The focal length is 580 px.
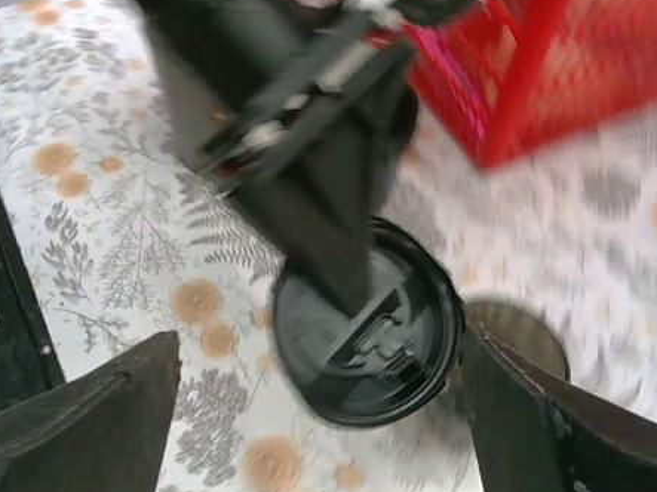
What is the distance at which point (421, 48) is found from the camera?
0.55m

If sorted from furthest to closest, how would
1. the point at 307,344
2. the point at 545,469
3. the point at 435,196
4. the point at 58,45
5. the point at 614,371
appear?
the point at 58,45
the point at 435,196
the point at 614,371
the point at 307,344
the point at 545,469

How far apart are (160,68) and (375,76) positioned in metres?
0.27

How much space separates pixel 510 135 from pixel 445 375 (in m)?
0.30

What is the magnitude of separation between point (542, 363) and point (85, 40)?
0.58m

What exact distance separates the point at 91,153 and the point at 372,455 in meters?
0.38

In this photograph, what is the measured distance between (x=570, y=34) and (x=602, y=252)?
7.63 inches

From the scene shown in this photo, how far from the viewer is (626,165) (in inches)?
21.85

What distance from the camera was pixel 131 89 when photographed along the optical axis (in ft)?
1.99

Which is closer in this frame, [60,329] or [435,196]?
[60,329]

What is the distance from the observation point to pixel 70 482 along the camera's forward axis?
0.283ft

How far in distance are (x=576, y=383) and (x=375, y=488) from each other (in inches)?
6.81

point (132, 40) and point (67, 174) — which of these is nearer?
point (67, 174)

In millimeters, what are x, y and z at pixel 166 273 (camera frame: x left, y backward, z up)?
(135, -486, -23)

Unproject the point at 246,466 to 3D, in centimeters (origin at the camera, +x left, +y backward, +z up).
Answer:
(5.7, -40.2, -15.4)

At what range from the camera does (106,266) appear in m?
0.49

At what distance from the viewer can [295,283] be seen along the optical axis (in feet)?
0.85

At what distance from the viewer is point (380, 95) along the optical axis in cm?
25.6

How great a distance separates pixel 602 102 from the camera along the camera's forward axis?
52.7 cm

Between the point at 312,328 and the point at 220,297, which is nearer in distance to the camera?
the point at 312,328

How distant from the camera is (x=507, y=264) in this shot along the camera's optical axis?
19.45 inches

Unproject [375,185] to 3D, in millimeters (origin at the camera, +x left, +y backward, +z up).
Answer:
(-21, -262, 27)

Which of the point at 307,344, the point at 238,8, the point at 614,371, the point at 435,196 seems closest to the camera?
the point at 238,8
